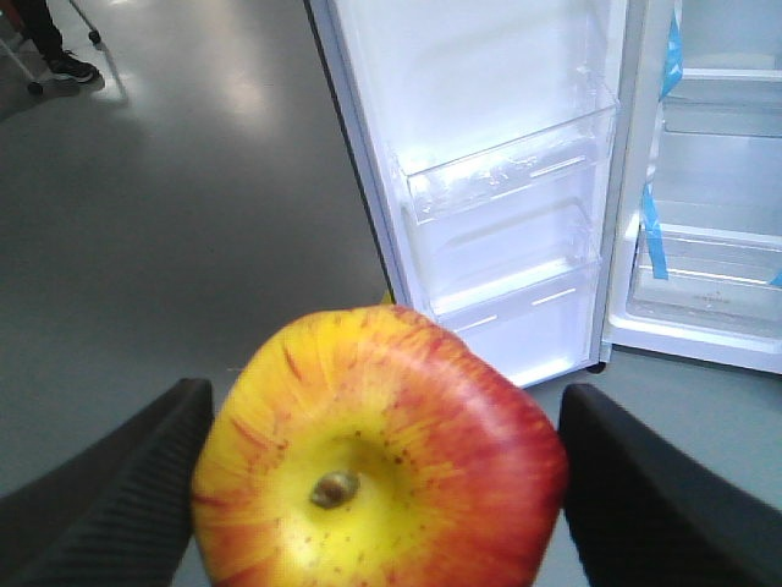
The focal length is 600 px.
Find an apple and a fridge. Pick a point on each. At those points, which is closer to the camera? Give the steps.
Apple: pixel (373, 457), depth ≈ 10.2 cm
Fridge: pixel (568, 159), depth ≈ 78.5 cm
Depths: 10.2 < 78.5
Closer to the camera: apple
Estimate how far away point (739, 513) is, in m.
0.074
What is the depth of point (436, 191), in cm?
74.3
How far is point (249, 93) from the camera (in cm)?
246.9
